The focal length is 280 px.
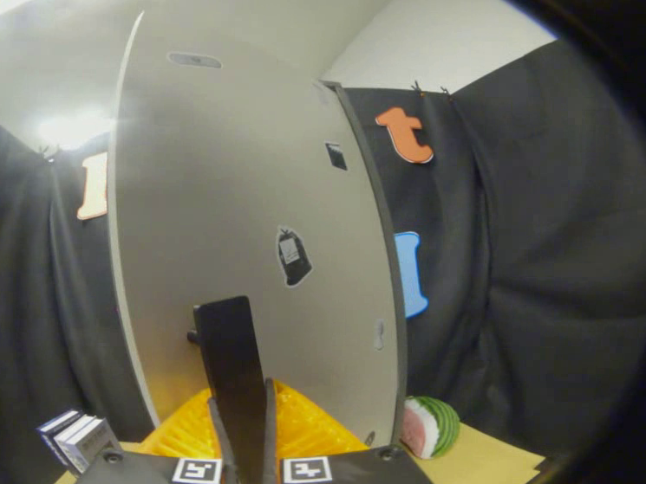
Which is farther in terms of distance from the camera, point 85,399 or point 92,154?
point 92,154

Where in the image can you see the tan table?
(473,468)

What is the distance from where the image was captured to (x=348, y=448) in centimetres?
7.5

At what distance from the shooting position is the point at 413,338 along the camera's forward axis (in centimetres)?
88.9

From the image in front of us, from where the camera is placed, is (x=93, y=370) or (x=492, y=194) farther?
(x=492, y=194)

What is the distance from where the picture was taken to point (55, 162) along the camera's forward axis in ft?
2.47

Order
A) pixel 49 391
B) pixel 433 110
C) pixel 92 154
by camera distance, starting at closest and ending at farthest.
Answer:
pixel 49 391, pixel 92 154, pixel 433 110

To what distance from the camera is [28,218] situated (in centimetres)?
56.0

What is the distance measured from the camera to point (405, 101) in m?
0.99

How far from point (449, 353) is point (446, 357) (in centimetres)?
1.7

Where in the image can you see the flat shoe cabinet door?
(249, 229)

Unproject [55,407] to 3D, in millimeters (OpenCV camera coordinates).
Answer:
(-744, 554, 399)

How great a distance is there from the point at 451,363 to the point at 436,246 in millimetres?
496

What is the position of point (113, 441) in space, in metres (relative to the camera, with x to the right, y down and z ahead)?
(-0.465, 0.550, 0.367)

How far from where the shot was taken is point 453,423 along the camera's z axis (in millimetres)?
513

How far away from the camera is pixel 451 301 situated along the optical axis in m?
0.91

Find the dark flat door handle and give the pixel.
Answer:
(231,369)

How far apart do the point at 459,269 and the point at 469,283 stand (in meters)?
0.08

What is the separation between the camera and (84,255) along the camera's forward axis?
2.335ft

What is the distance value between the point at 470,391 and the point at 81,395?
1493mm
